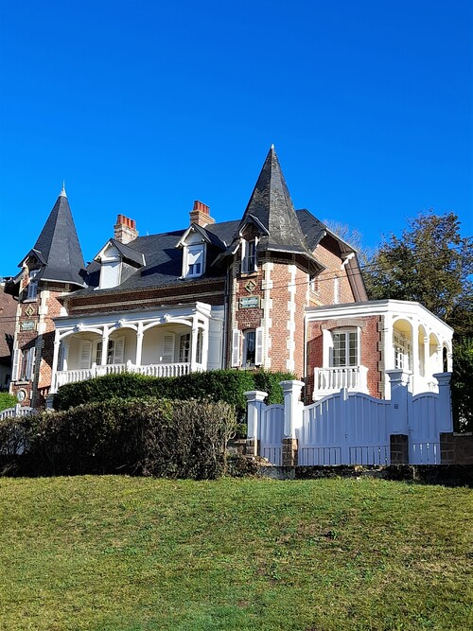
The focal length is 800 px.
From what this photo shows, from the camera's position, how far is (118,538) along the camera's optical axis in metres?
12.4

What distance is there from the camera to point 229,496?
1399cm

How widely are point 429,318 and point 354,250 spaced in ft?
20.1

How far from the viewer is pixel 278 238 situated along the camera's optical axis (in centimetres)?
3000

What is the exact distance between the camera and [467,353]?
15727 millimetres

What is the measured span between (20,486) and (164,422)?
3.37m

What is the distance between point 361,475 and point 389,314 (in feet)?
45.9

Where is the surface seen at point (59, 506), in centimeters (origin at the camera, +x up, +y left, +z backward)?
(-354, 328, -1479)

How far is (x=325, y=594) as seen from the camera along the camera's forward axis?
9.08 metres

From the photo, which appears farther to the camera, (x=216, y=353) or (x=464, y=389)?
(x=216, y=353)

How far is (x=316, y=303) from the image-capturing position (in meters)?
31.6

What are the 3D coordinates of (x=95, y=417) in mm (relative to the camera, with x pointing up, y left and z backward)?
(-2373, 3285, -18562)

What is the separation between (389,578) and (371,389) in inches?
737

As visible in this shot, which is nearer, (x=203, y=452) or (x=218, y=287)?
(x=203, y=452)

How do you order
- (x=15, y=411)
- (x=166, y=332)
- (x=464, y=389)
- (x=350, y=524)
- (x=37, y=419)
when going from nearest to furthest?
(x=350, y=524)
(x=464, y=389)
(x=37, y=419)
(x=15, y=411)
(x=166, y=332)

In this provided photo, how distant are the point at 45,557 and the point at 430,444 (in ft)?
25.1

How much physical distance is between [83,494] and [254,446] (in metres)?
4.14

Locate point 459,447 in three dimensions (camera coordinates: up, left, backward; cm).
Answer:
(-253, -426, -1528)

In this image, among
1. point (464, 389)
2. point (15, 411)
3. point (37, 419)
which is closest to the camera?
point (464, 389)

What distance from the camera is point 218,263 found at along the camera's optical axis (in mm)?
31984

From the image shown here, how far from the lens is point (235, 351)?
29.4 metres

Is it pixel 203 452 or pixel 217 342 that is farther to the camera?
pixel 217 342

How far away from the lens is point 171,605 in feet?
30.4
